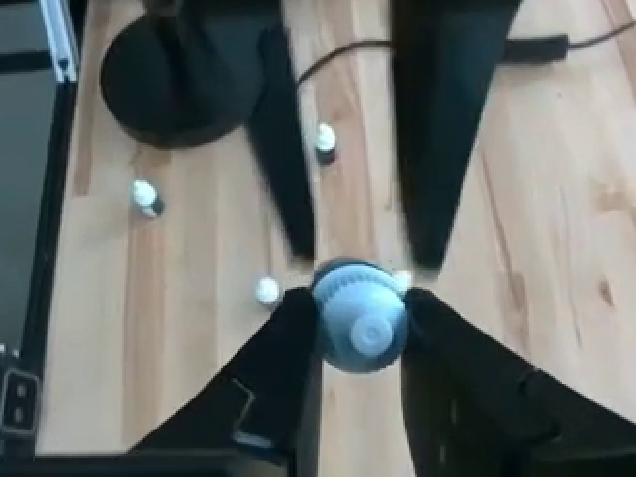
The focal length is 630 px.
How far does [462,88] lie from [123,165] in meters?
0.494

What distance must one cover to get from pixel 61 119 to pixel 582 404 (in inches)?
23.95

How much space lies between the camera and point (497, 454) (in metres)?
0.067

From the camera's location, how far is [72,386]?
19.54 inches

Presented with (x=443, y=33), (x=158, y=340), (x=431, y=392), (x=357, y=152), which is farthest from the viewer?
(x=357, y=152)

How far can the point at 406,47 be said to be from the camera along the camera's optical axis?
133 mm

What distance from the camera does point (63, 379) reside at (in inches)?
19.65

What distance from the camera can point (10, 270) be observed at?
56.33 inches

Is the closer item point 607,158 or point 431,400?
point 431,400

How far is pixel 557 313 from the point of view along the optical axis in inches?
19.35

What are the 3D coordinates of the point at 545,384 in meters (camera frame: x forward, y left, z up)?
(0.074, -0.027, -0.017)

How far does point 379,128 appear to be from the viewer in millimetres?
567

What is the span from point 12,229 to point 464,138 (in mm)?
1545

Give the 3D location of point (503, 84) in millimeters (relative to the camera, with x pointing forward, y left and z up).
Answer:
(575, -169, 141)

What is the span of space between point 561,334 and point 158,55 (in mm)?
429

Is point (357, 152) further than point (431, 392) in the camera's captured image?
Yes

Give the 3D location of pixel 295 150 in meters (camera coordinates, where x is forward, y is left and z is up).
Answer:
(0.123, 0.004, 0.017)

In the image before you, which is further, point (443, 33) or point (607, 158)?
point (607, 158)

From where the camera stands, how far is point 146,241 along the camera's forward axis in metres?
0.541

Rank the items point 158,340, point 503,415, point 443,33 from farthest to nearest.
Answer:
point 158,340 > point 443,33 > point 503,415

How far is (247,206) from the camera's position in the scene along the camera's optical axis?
0.546 m

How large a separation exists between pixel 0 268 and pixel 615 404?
1360 mm

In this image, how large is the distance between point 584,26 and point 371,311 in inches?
23.30
